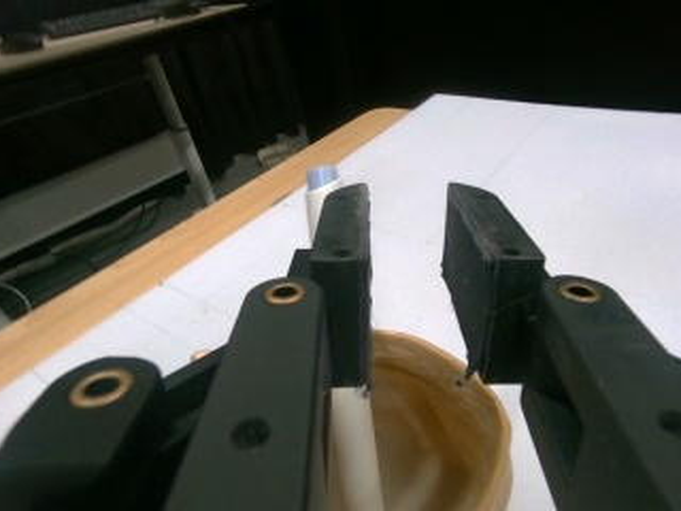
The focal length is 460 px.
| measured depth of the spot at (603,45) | 33.7 inches |
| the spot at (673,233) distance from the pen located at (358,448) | 10.3 inches |
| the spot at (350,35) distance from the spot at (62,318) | 46.3 inches |
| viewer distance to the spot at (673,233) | 11.0 inches |
